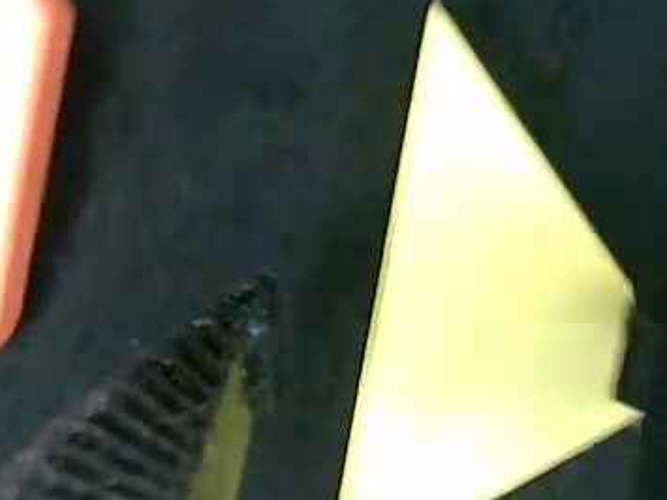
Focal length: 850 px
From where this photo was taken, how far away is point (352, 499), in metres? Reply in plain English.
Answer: Point (352, 499) lies at roughly 0.146 metres from the camera.
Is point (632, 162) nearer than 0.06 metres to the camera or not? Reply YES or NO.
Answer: NO.
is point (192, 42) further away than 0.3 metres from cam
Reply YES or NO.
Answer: NO.
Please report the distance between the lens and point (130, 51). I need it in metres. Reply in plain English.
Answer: The distance between the lens and point (130, 51) is 0.115 metres.
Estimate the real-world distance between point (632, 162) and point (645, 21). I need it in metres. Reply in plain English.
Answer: The distance separating point (632, 162) and point (645, 21) is roughly 0.021 metres.
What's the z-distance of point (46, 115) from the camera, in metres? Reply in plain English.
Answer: The camera is separated from point (46, 115) by 0.115 metres.
